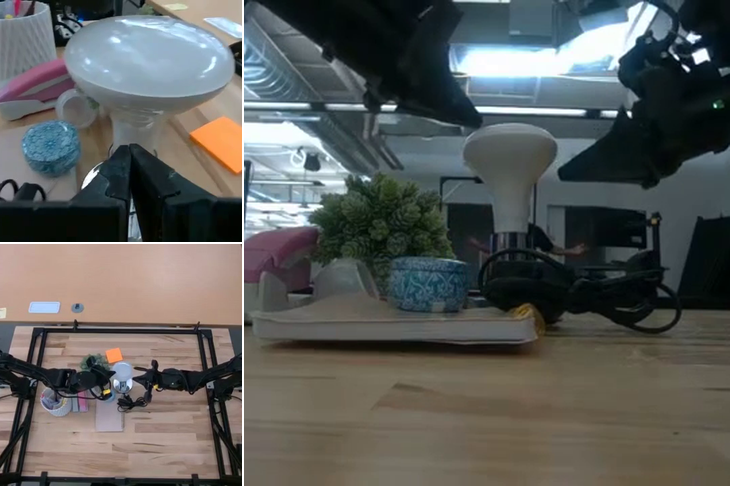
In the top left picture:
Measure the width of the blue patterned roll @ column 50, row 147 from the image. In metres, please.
0.059 m
